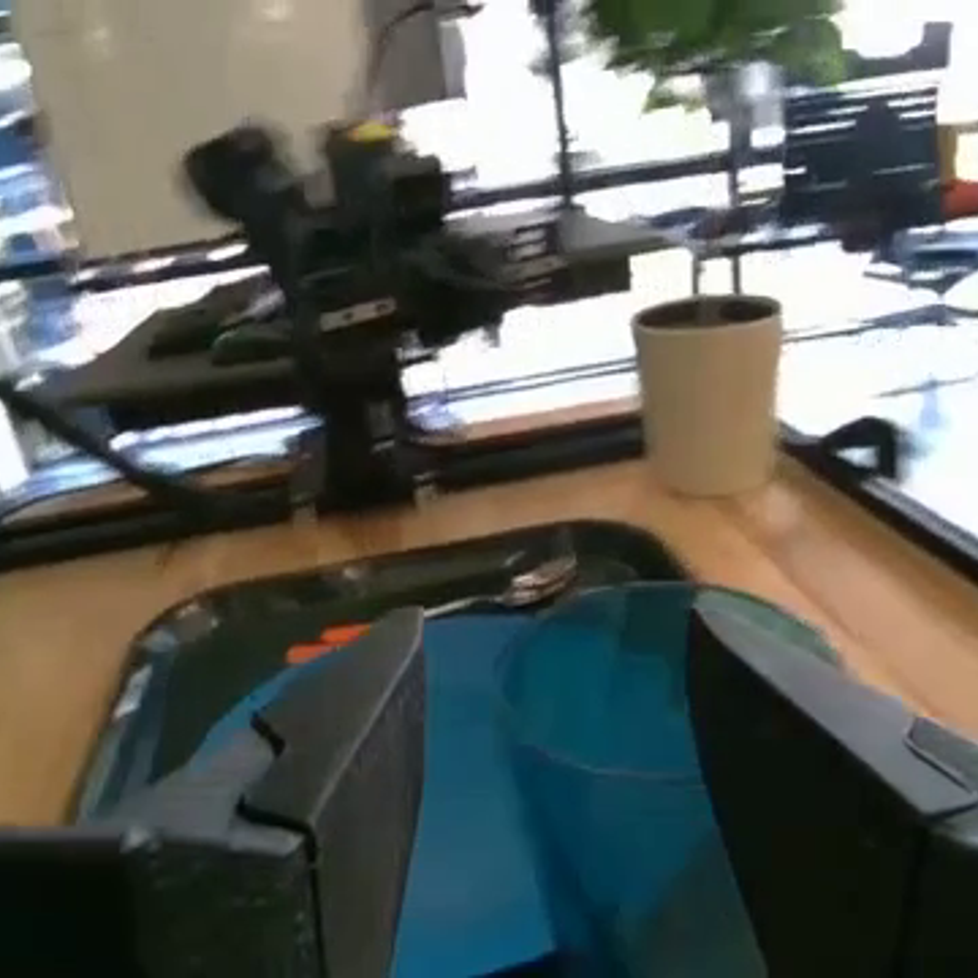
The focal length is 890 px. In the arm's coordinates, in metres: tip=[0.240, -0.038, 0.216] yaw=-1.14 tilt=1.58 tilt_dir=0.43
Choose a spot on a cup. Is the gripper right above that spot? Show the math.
Cup: at (609, 677)
Going straight down, the gripper lands: below the picture
Gap right in the picture ≈ 0.016 m
Gap up in the picture ≈ 0.128 m
Picture right, in the arm's axes = (cos(yaw), sin(yaw)) = (cos(-1.14), sin(-1.14)) = (0.418, -0.909)
Picture up, in the arm's axes = (-sin(yaw), cos(yaw)) = (0.909, 0.418)
Move = gap right · picture right + gap up · picture up = 0.016 · (0.418, -0.909) + 0.128 · (0.909, 0.418) = (0.123, 0.039) m
Target = tip + move = (0.240, -0.038) + (0.123, 0.039) = (0.363, 0.001) m
Length of the move = √(0.123² + 0.039²) = 0.129 m
Lined up (within 0.02 m)? 0.129 ≥ 0.02, so no
